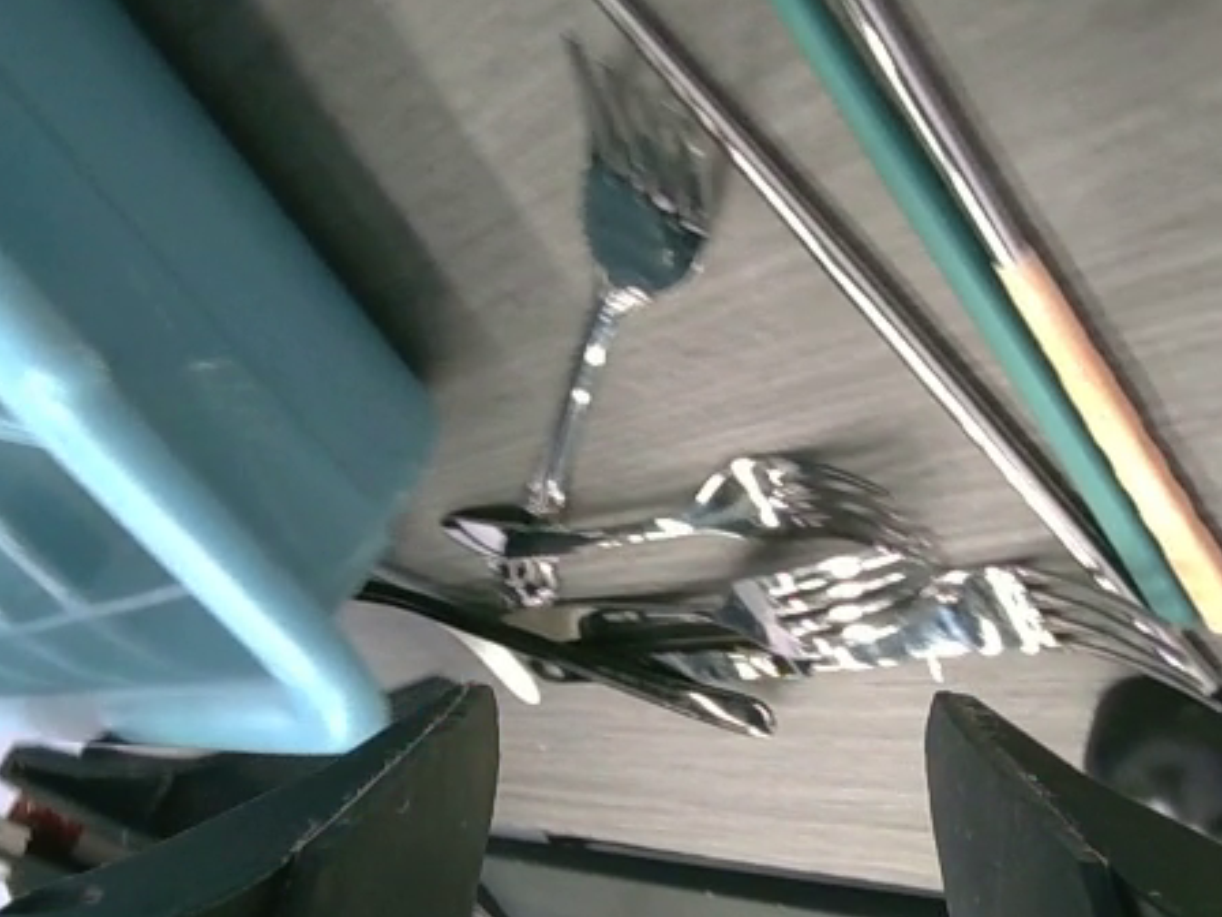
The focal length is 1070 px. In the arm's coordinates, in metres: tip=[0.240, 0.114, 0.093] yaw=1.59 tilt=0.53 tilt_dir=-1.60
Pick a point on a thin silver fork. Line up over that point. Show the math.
Thin silver fork: at (647, 181)
Spot straight below the gripper: (925, 405)
Offset right in the picture ≈ -0.059 m
Offset up in the picture ≈ 0.026 m
Picture right, in the arm's axes = (cos(yaw), sin(yaw)) = (cos(1.59), sin(1.59)) = (-0.019, 1.000)
Picture up, in the arm's axes = (-sin(yaw), cos(yaw)) = (-1.000, -0.019)
Move = offset right * picture right + offset up * picture up = -0.059 * (-0.019, 1.000) + 0.026 * (-1.000, -0.019) = (-0.025, -0.059) m
Target = tip + move = (0.240, 0.114) + (-0.025, -0.059) = (0.215, 0.055) m
Length of the move = sqrt((-0.025)^2 + (-0.059)^2) = 0.064 m
Lined up before moving (within 0.02 m)? 0.064 >= 0.02, so no
